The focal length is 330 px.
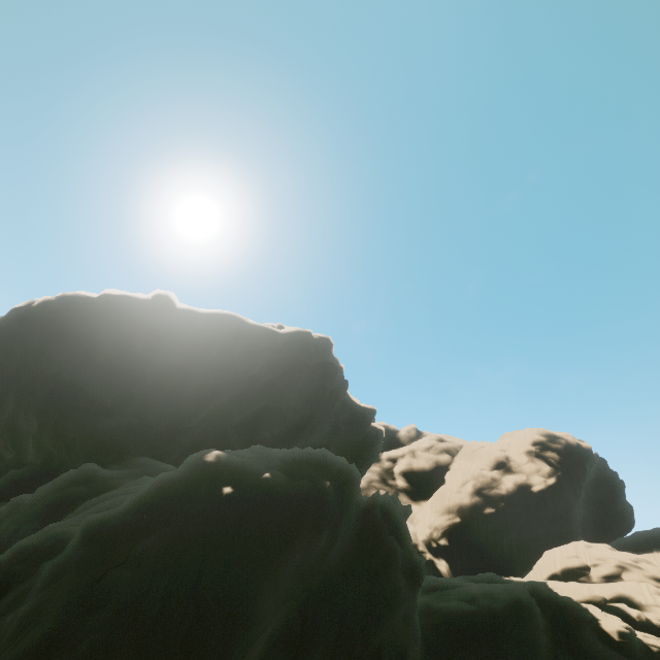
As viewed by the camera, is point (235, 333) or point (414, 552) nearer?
point (414, 552)

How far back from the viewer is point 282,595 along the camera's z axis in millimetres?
12062

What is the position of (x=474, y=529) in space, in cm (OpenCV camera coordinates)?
(2895, 3987, 6594)

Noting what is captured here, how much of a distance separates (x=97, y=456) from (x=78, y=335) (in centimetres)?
1173

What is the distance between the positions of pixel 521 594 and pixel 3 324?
43.3 metres

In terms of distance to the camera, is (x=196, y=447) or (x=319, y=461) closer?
(x=319, y=461)

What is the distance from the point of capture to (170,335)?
112 ft

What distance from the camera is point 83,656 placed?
779cm

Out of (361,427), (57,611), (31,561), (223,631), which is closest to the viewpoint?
(57,611)

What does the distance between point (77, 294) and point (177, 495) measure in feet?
101

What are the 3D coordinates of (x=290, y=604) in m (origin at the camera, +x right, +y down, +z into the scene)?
(-1.53, 10.62, 12.75)

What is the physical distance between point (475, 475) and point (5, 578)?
261ft

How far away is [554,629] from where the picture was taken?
1761 centimetres

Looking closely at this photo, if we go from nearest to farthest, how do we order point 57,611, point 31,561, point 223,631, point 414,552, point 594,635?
point 57,611, point 223,631, point 31,561, point 414,552, point 594,635

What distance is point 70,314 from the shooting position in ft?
103

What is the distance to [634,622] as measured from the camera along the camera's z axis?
20.3 m

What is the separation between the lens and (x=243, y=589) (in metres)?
10.4

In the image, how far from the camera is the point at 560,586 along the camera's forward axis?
76.2 feet

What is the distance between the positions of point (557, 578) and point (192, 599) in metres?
59.1

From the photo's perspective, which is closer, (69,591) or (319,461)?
(69,591)

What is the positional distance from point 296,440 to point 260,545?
938 inches

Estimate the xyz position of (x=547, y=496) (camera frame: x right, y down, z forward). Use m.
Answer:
(42.68, 32.74, 64.88)

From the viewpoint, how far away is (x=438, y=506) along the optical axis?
71.5m
